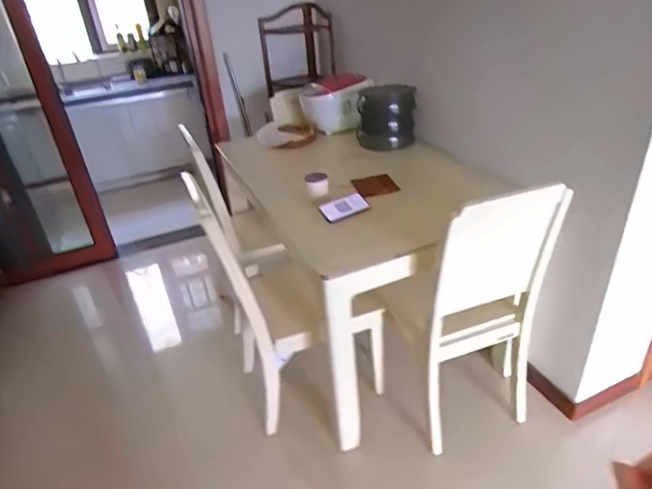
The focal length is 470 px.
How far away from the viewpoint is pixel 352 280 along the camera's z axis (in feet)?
4.098

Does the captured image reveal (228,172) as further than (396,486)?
Yes

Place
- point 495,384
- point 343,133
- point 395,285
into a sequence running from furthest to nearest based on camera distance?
point 343,133, point 495,384, point 395,285

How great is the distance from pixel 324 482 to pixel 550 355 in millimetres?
937

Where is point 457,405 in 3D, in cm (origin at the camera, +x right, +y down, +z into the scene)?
(47.5, 58.3, 168.0)

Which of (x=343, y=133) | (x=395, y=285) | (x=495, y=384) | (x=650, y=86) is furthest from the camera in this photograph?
(x=343, y=133)

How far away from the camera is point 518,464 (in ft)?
5.188

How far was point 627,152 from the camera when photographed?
1.164 meters

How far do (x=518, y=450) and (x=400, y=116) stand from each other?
131.2 cm

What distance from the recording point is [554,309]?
1441 millimetres

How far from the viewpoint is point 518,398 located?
1.577 m

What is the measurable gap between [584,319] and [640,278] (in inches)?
9.44

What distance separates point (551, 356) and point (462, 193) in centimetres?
61.0

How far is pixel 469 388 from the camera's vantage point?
1672 mm

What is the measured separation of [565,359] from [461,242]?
66.5 centimetres

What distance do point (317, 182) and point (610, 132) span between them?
84.0 centimetres

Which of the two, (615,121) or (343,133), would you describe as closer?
(615,121)

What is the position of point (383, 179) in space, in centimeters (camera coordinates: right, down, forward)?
(20.6, -23.3, 167.3)

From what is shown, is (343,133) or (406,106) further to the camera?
(343,133)

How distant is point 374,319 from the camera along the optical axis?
1.543m

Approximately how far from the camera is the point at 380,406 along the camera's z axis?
5.805 ft

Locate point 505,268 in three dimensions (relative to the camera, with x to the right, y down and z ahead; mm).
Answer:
(504, 68, 1309)

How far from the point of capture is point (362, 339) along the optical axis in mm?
1579
